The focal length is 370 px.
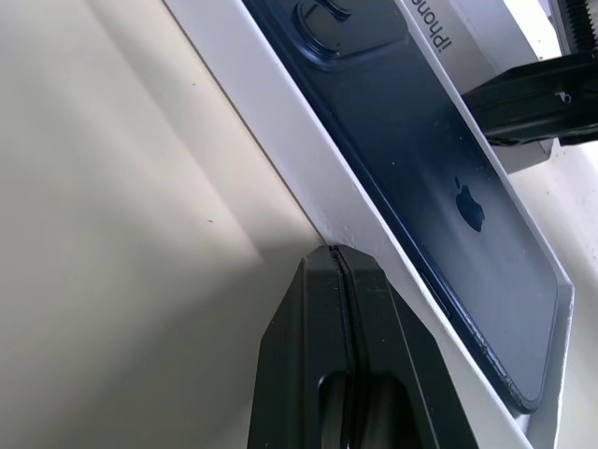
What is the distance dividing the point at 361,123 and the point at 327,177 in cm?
1.8

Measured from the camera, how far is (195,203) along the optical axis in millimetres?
87

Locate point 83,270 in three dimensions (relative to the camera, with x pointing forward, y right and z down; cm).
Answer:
(6.9, -4.1, 0.9)

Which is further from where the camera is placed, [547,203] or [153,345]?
[547,203]

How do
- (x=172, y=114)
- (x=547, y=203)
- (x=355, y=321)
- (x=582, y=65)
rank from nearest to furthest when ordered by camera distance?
(x=355, y=321)
(x=172, y=114)
(x=582, y=65)
(x=547, y=203)

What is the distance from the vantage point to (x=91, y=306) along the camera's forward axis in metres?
0.069

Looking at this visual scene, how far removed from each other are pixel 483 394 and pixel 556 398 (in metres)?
0.047

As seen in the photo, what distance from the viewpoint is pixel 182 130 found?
0.090 metres

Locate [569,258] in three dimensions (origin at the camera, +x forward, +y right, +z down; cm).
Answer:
(23.3, 17.3, 2.2)

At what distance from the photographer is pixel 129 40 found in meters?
0.089

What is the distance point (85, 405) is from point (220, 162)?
0.191 ft

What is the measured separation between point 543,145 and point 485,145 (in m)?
0.041

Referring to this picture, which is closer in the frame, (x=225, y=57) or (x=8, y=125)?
(x=8, y=125)

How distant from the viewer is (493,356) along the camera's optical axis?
9.8 cm

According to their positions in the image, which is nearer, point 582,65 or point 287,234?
point 287,234

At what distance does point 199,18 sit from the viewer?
0.094 m

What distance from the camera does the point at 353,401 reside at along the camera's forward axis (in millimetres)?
60

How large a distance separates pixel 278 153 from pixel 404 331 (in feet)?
0.180

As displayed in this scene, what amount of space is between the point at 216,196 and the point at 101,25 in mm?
49

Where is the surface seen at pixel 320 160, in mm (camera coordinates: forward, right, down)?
(90, 5, -16)

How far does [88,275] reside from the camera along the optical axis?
70mm

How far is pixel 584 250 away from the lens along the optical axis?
10.16 inches

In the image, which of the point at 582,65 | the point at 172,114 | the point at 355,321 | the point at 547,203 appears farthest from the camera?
the point at 547,203
